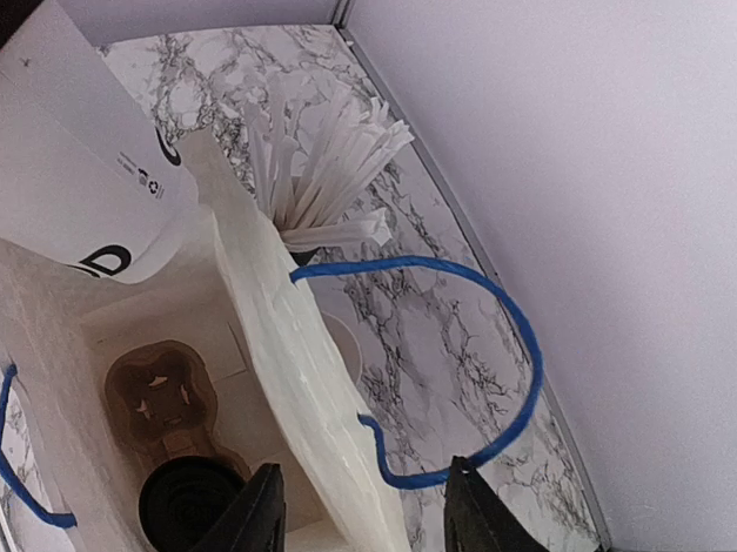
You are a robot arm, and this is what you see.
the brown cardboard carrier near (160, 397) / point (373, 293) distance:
0.287 metres
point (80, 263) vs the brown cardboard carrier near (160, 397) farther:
the brown cardboard carrier near (160, 397)
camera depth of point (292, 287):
0.193 metres
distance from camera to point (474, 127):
0.588 metres
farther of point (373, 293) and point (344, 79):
point (344, 79)
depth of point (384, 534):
0.179 metres
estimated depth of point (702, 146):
0.310 metres
